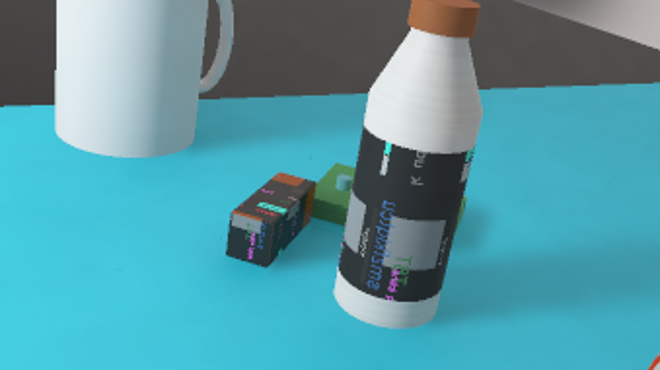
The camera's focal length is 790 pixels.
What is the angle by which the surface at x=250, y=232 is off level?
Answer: 90 degrees
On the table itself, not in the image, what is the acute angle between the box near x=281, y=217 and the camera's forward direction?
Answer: 15 degrees
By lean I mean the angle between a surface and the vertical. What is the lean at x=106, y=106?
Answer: 1 degree
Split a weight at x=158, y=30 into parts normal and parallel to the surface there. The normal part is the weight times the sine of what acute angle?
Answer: 1 degree
